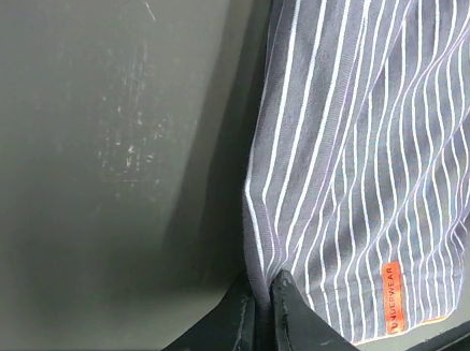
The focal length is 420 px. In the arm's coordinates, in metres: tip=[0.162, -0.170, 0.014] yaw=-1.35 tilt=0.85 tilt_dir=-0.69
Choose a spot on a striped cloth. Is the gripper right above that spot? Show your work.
Striped cloth: pixel (399, 69)
Where the gripper would land: (254, 274)
Offset right in the image: about 0.062 m
Offset up in the image: about 0.069 m
Image right, in the arm's axes = (cos(yaw), sin(yaw)) = (cos(-1.35), sin(-1.35)) = (0.219, -0.976)
Image up, in the arm's axes = (-sin(yaw), cos(yaw)) = (0.976, 0.219)
Move = offset right * image right + offset up * image up = 0.062 * (0.219, -0.976) + 0.069 * (0.976, 0.219) = (0.081, -0.045) m
New position = tip + move = (0.162, -0.170) + (0.081, -0.045) = (0.243, -0.215) m
Distance to move = sqrt(0.081^2 + (-0.045)^2) = 0.093 m
Lined up (within 0.02 m)? 0.093 >= 0.02, so no
